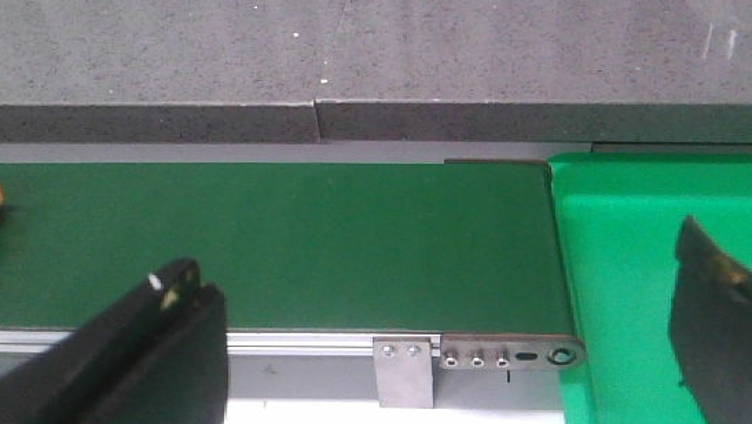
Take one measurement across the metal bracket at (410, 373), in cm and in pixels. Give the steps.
Physical size ≈ 3.3 cm
Edges: (376, 373), (432, 373)
Size in the image = 432 - 376 = 56 px
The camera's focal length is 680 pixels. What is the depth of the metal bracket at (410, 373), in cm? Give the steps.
Depth = focal length · physical size / size in the image = 680 · 3.3 / 56 = 40.1 cm
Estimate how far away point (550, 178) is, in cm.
49.1
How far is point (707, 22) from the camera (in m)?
0.624
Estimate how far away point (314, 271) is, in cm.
42.4
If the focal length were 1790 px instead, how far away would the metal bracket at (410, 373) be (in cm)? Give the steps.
Depth = focal length · physical size / size in the image = 1790 · 3.3 / 56 = 105.5 cm
